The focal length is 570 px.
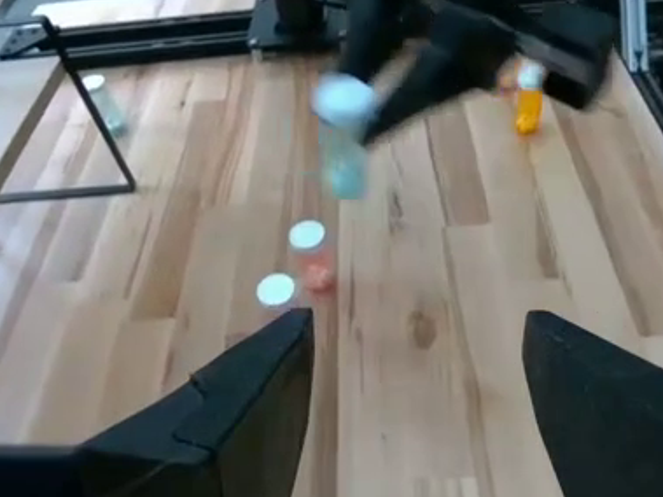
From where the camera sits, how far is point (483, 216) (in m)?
0.489

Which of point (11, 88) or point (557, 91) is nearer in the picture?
point (557, 91)

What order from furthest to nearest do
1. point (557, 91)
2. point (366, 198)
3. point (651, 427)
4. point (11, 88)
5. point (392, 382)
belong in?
point (366, 198) > point (11, 88) > point (392, 382) > point (557, 91) > point (651, 427)

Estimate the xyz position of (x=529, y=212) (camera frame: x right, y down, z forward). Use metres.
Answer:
(0.174, -0.031, 0.484)

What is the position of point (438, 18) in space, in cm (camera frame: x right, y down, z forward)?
(5.3, -11.3, 27.2)

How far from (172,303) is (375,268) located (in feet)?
0.553

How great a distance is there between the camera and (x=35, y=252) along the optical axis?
53.6 centimetres

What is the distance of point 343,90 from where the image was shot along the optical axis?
0.925ft

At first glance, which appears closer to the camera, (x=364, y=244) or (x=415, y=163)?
(x=364, y=244)

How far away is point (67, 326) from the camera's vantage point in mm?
477

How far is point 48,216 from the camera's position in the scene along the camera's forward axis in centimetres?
56.5

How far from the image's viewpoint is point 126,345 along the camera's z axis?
45.6 centimetres

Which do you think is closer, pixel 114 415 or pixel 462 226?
pixel 114 415

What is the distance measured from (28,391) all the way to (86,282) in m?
0.100

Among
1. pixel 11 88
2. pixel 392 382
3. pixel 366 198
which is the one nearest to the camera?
pixel 392 382

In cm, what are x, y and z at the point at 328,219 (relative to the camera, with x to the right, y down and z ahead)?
(-0.2, -2.6, 51.1)

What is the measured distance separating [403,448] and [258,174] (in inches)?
12.00

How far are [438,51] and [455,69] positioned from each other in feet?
0.039

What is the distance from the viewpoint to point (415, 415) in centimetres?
38.5

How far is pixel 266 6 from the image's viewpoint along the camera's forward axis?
71.9 cm

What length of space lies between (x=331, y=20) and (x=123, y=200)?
0.327 metres

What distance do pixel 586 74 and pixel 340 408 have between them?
0.867 ft

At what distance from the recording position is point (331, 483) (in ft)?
1.197
